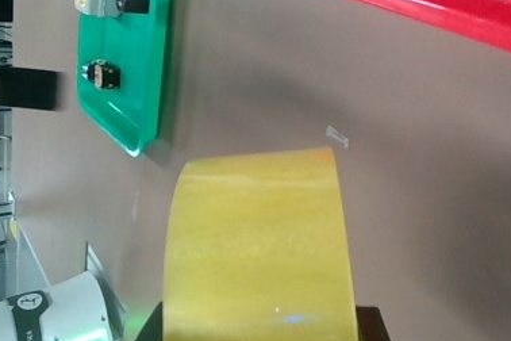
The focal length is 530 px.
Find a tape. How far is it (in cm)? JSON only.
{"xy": [260, 332], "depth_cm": 12.7}
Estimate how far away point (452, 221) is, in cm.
37.2
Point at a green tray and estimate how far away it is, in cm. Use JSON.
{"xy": [129, 41], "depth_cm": 75.0}
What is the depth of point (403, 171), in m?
0.402
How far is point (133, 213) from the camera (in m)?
0.809
